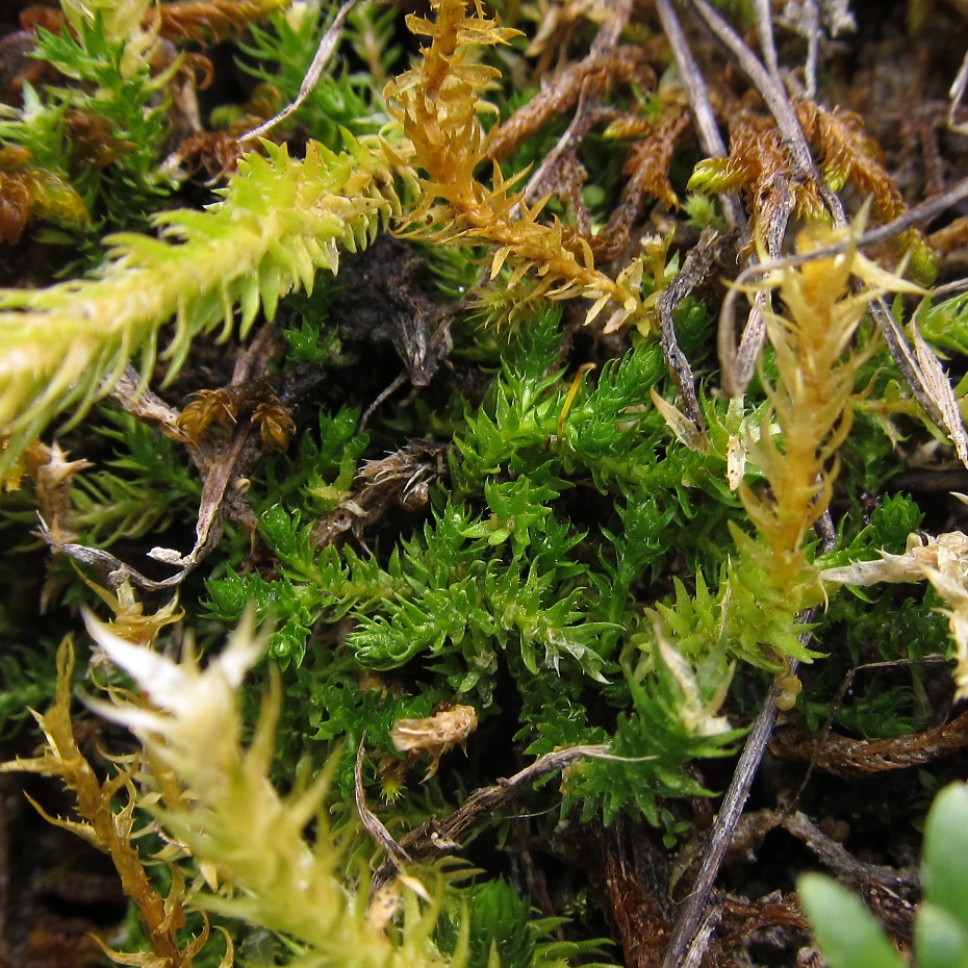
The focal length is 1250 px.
Input: Could you tell me how long the dried grey twig near (x=481, y=809) is in the real world (centimeters)?
Output: 1.5
Input: Tell me how far into the scene the dried grey twig near (x=481, y=809) sits, measured from the camera. Give it in centimeters.
Output: 7.0
